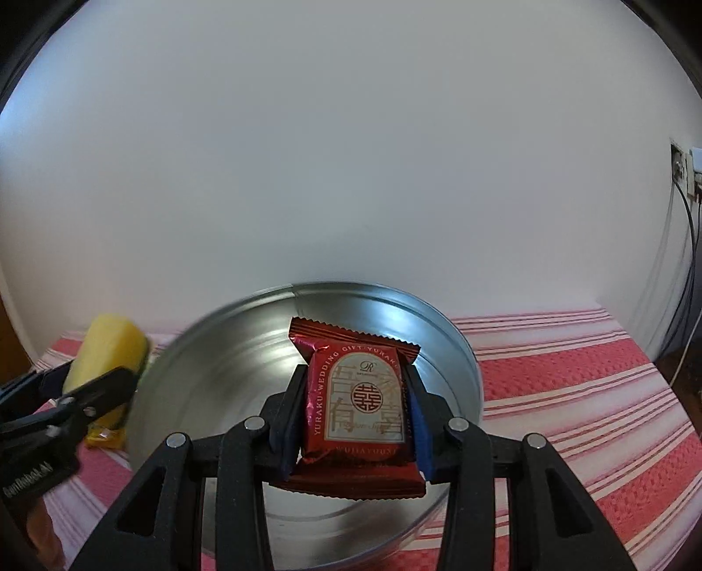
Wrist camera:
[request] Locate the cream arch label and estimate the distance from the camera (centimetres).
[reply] 362,400, 9.2 cm
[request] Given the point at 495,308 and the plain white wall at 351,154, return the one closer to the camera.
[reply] plain white wall at 351,154
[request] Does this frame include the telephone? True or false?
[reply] False.
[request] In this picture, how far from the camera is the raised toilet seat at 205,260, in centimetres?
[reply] Raised toilet seat not visible.
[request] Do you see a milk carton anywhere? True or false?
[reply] False.
